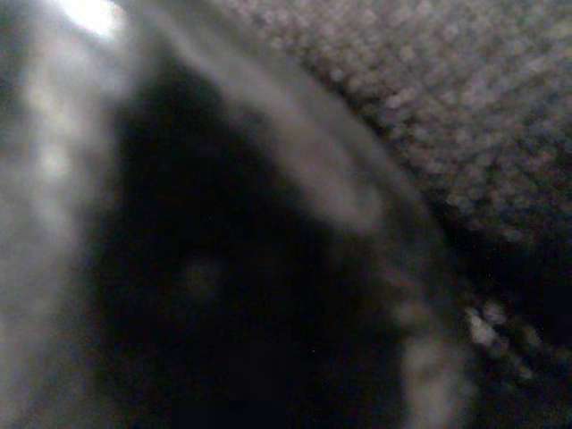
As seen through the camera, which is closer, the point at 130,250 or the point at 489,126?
the point at 130,250

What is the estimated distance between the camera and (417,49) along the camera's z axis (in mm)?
64

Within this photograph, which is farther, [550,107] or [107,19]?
[550,107]

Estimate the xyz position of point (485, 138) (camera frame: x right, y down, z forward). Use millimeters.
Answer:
(36, -13, 66)

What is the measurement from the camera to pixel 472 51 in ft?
0.218

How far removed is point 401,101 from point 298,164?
31mm

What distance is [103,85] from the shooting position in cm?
2.6

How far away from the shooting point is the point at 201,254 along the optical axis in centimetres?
2.8

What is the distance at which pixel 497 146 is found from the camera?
67 mm

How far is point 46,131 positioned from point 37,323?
0.49 inches

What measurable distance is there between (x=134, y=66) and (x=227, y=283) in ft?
0.061

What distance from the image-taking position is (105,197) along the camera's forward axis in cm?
2.4

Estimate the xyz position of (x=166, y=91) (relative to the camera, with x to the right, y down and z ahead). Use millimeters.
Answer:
(-10, -10, 32)

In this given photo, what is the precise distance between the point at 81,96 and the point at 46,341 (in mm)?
16

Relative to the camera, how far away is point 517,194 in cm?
6.4

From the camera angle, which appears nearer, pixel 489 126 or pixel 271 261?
pixel 271 261

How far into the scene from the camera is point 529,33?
68mm

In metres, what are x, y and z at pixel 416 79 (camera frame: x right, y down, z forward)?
(0.024, -0.024, 0.065)

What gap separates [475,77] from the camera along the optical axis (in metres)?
0.067
